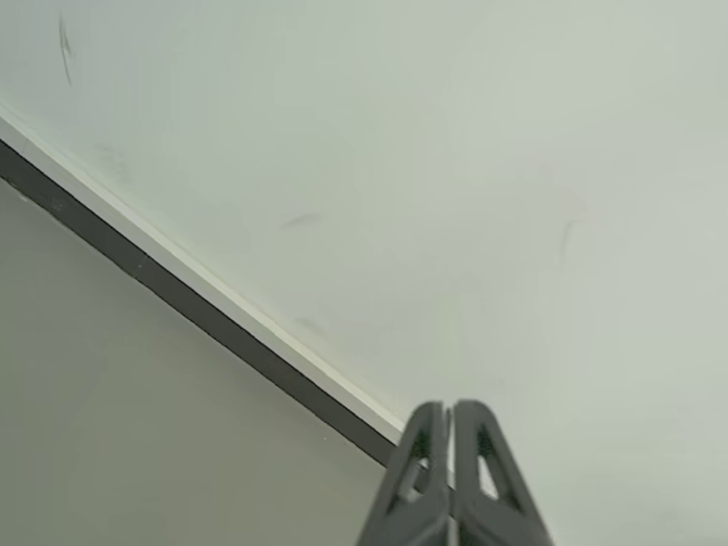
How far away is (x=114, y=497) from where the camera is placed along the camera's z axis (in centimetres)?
55.7

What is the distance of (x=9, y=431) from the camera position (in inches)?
21.59

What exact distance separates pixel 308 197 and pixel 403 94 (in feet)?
0.471

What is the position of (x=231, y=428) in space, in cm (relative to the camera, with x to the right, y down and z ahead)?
(-14.7, 17.4, 68.7)

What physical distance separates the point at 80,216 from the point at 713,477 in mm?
789

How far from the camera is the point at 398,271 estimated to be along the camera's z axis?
662 mm

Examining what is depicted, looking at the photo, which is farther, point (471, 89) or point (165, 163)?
point (165, 163)

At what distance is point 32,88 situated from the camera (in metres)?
0.694

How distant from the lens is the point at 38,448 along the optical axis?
0.552 meters

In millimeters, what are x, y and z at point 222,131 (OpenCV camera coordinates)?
(-137, -137, 652)

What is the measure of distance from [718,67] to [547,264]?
222 millimetres

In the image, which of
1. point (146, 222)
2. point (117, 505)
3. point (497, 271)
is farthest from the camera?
point (146, 222)

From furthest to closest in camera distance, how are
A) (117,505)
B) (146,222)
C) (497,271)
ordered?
(146,222) → (497,271) → (117,505)

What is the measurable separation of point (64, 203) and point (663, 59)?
0.627m

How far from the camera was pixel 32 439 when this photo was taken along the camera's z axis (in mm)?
554

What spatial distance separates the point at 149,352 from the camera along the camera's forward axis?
0.697 metres

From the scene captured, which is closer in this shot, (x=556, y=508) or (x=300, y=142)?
(x=300, y=142)

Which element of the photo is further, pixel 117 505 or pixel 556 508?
pixel 556 508

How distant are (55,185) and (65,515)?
0.368 meters

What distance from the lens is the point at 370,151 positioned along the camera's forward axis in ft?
2.021

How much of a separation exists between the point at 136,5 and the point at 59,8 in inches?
3.23

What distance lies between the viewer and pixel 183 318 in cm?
75.8

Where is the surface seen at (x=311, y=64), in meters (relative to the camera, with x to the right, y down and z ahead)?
(-0.045, -0.187, 0.599)
